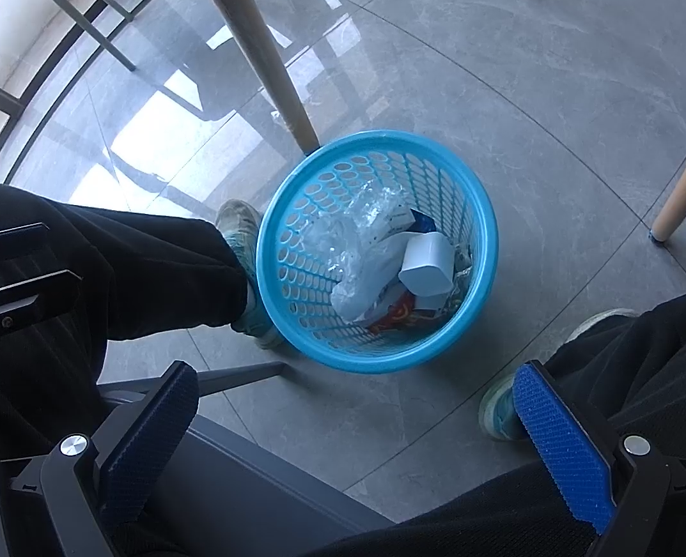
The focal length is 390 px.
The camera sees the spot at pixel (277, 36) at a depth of 86 cm.
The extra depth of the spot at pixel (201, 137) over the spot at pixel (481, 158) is 23 cm.
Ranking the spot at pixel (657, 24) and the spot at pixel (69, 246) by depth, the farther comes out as the spot at pixel (657, 24).
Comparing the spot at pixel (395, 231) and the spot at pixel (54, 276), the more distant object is the spot at pixel (395, 231).
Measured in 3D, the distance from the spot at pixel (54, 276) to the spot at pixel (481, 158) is 65 cm.
